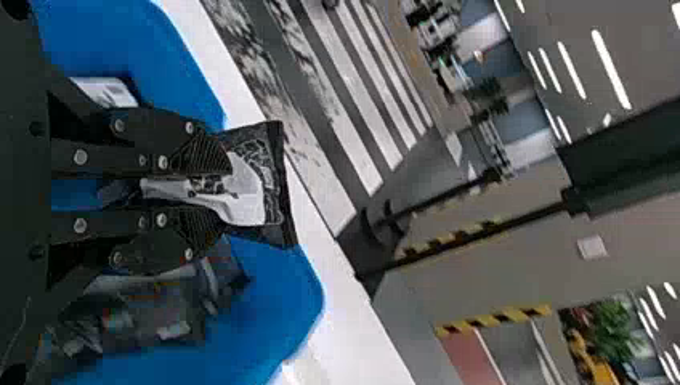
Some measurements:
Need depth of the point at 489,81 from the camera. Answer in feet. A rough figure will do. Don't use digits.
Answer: thirty-six feet
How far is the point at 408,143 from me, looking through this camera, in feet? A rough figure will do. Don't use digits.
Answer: fourteen feet
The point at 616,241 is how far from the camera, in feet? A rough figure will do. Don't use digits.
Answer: seven feet
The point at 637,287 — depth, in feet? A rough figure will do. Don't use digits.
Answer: seven feet
